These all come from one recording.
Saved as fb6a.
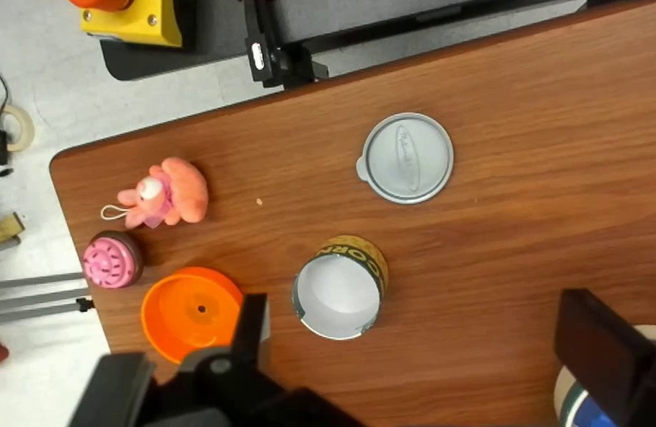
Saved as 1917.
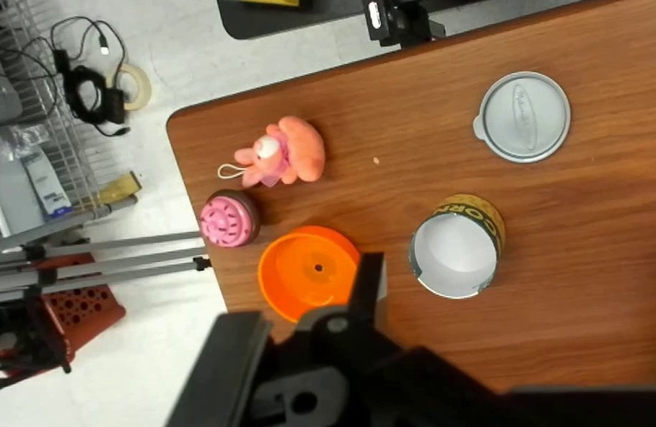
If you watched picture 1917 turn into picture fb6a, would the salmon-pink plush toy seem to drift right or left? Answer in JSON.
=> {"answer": "left"}
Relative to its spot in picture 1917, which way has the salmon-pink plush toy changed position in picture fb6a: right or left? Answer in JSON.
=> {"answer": "left"}
